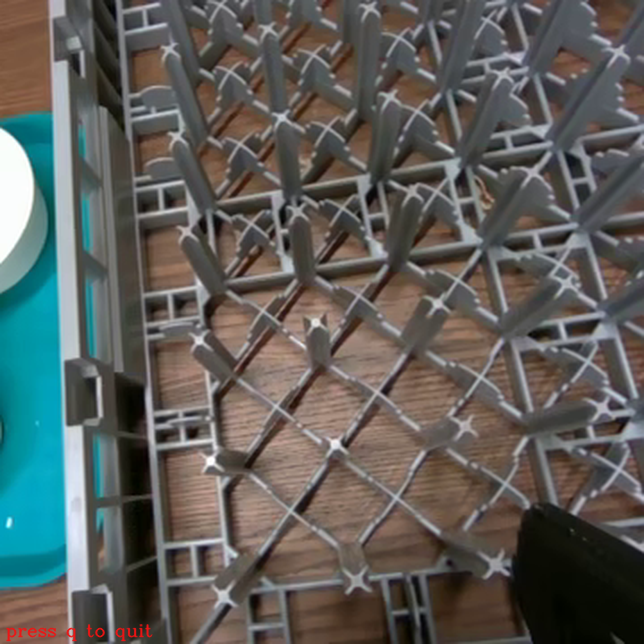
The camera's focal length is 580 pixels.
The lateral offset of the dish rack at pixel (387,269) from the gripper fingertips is 3 in right.
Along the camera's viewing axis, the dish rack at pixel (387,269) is 13 in out.
